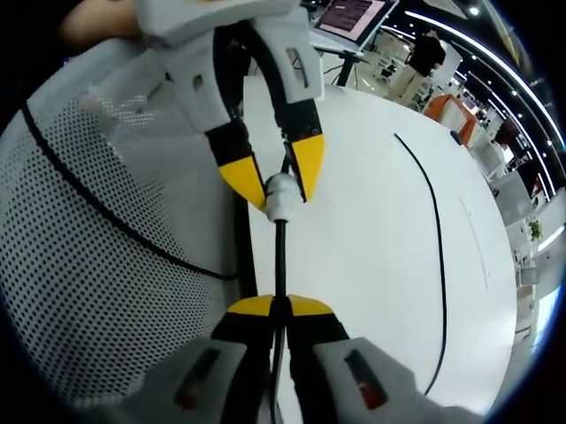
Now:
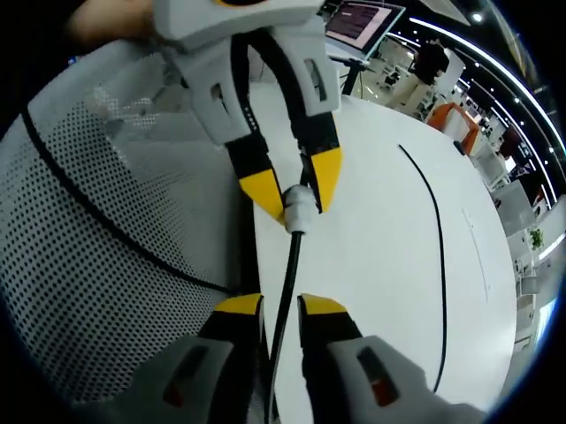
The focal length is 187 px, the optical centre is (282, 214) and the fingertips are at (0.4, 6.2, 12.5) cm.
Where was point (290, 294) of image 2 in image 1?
[283, 286]
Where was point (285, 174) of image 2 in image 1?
[272, 165]
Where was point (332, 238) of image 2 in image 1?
[320, 228]
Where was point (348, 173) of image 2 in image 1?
[339, 162]
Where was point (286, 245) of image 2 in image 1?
[275, 234]
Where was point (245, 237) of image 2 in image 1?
[235, 227]
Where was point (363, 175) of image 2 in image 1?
[356, 164]
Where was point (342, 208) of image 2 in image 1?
[331, 198]
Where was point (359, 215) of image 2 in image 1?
[350, 205]
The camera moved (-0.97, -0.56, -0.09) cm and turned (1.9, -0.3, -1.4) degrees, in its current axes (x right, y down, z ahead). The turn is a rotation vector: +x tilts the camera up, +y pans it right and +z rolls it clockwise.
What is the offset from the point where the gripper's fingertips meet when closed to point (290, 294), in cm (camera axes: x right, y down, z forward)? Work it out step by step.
Match in image 1: (283, 286)
Lens distortion: small
Corrected for the turn = (283, 286) rotated by (-1.9, 0.3, 1.4) degrees = (282, 293)
Disparity in x = 282 − 290 = -8 px, too small to triangulate
Depth ≈ 10.6 cm
Right of the camera ≈ 0.4 cm
Down from the camera ≈ 4.9 cm
From the fingertips = (right, down, depth) − fingertips = (0.4, 4.9, 10.6) − (0.4, 6.2, 12.5) = (0.0, -1.3, -1.9) cm
Is that point where the fingertips would close? maybe
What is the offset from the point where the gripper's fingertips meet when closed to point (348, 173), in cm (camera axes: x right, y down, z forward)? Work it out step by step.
Match in image 1: (339, 162)
Lens distortion: small
Corrected for the turn = (339, 162) rotated by (-1.9, 0.3, 1.4) degrees = (341, 170)
Disparity in x = 341 − 348 = -7 px, too small to triangulate
Depth ≈ 30.5 cm
Right of the camera ≈ 11.2 cm
Down from the camera ≈ -7.0 cm
From the fingertips = (right, down, depth) − fingertips = (11.2, -7.0, 30.5) − (0.4, 6.2, 12.5) = (10.8, -13.2, 18.0) cm
Is that point where the fingertips would close? no
